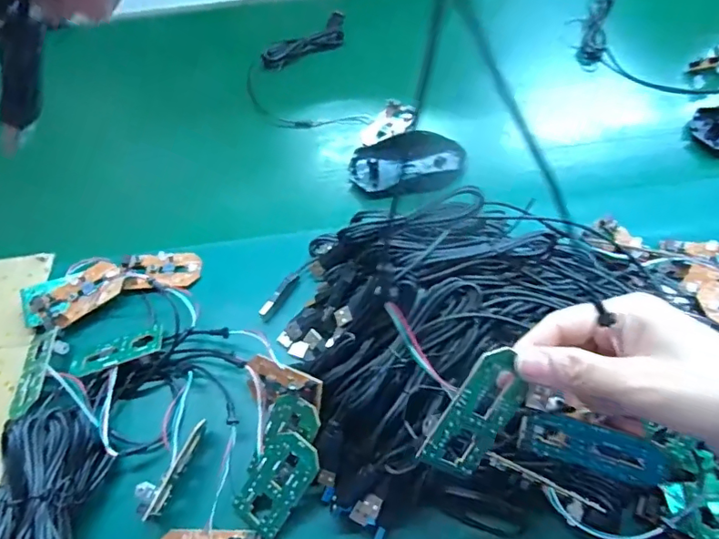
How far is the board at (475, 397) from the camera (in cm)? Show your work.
Opposite edges: (514, 351), (434, 468)
Real size ≈ 7.0 cm
Size in the image = √((514 - 434)² + (468 - 351)²) = 142 px
Focal length ≈ 510 px
Depth = focal length × real size / size in the image = 510 × 7.0 / 142 = 25.1 cm
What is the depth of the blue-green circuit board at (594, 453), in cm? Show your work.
Opposite edges: (520, 425), (669, 472)
Real size ≈ 8.4 cm
Size in the image = √((669 - 520)² + (472 - 425)²) = 156 px
Depth = focal length × real size / size in the image = 510 × 8.4 / 156 = 27.5 cm
